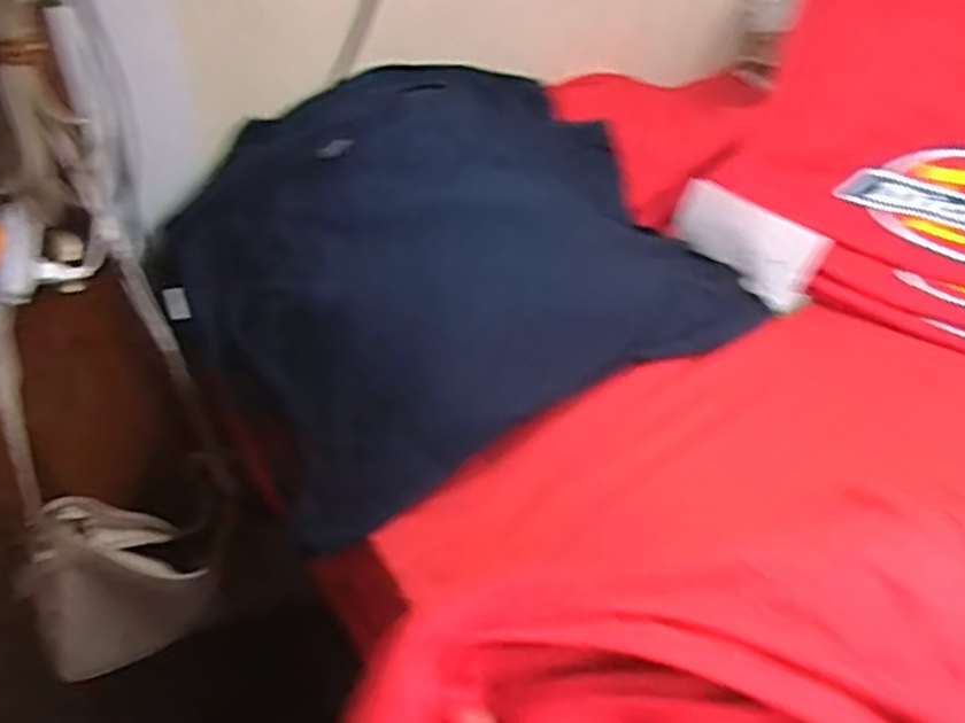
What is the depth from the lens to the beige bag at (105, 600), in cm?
82.5
